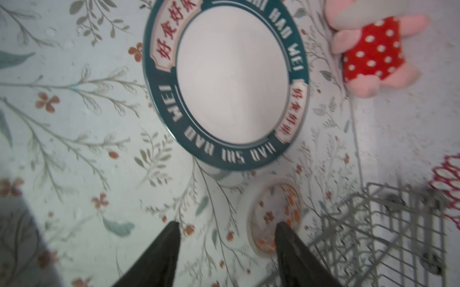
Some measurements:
**The camera is staying still. Which way should the pink stuffed toy move so it's centred from side to side in the photo?**
left

**The printed round plate at (226,66): which way does the pink stuffed toy have to move to get there, right or left?**
left

